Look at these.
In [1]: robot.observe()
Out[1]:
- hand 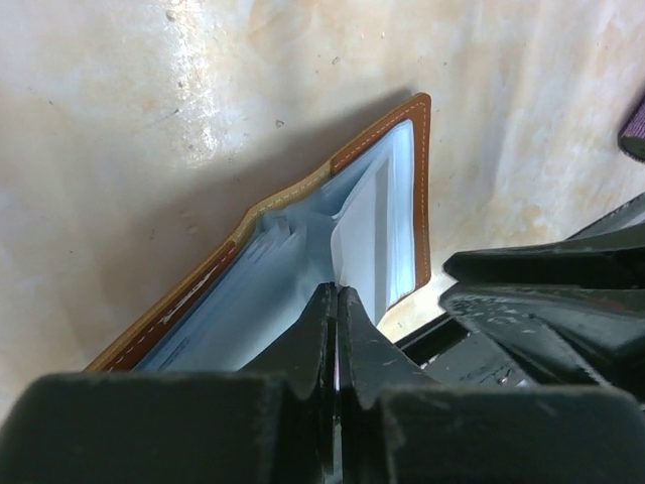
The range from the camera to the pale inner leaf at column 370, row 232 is 159 millimeters.
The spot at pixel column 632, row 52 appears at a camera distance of 274 millimeters.
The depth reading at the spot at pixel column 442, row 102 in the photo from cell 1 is 184 millimeters.
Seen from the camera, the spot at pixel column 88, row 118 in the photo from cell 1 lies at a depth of 109 millimeters.
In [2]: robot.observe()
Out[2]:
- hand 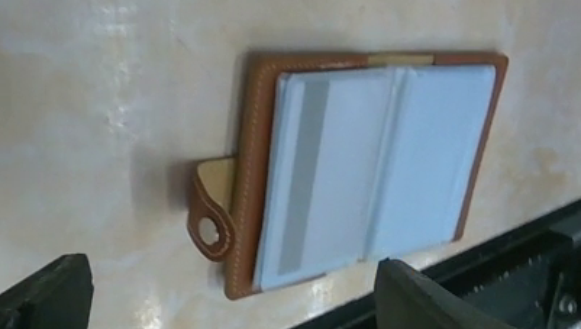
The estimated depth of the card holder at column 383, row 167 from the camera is 291 millimeters.
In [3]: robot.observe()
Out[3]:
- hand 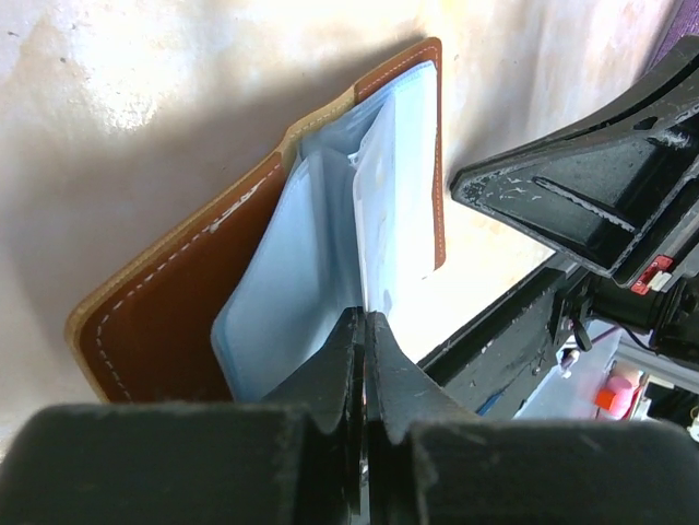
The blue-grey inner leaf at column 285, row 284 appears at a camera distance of 134 millimeters.
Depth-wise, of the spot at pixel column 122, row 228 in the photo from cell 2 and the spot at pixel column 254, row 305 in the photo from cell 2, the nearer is the spot at pixel column 122, row 228 in the photo from cell 2.
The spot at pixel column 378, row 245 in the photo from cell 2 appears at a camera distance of 310 millimeters.
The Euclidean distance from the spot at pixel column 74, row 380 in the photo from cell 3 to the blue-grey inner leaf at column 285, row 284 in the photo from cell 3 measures 57 millimeters.
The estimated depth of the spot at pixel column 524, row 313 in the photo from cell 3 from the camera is 364 millimeters.
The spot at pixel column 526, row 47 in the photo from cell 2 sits 345 millimeters from the camera.
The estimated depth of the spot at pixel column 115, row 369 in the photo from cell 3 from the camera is 117 millimeters.
